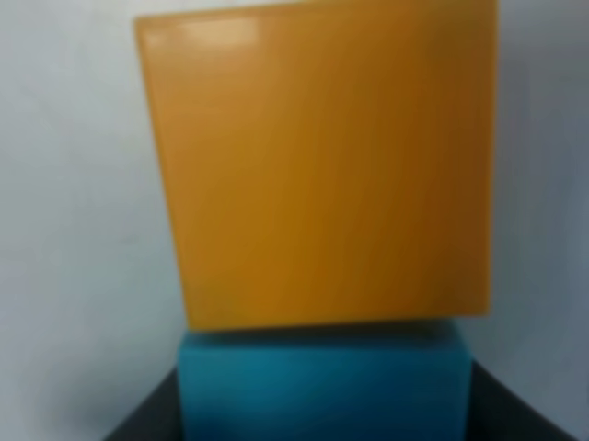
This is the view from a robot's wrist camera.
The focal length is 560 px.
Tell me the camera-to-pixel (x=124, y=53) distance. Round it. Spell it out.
Eleven centimetres
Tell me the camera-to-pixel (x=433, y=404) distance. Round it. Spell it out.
Nine centimetres
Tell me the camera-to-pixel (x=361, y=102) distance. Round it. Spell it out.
Eight centimetres
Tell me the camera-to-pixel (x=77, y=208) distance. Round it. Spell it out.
Twelve centimetres
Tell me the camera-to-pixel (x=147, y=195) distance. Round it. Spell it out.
Twelve centimetres
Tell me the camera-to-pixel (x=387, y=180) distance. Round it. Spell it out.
Eight centimetres
